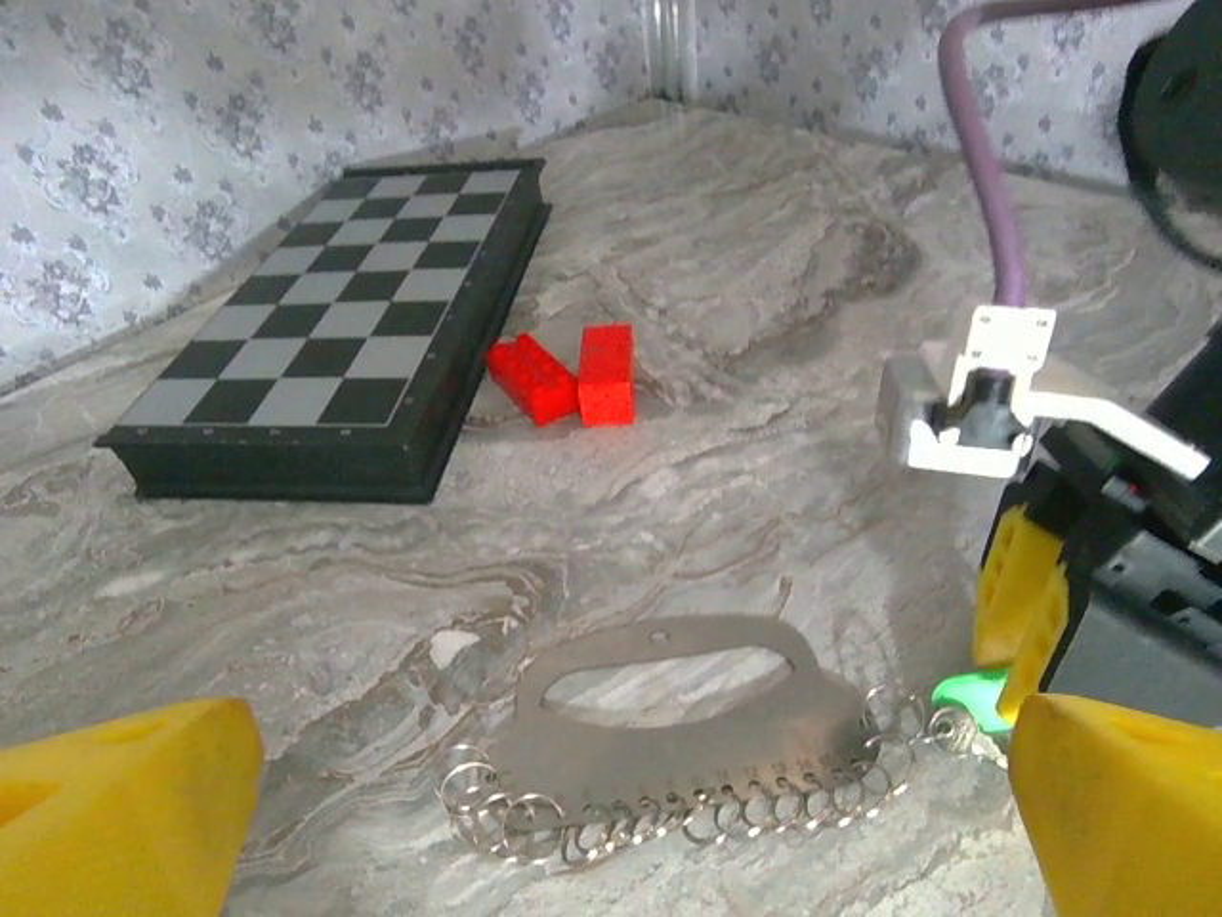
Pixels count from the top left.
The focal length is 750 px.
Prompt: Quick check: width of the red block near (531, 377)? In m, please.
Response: about 0.03 m

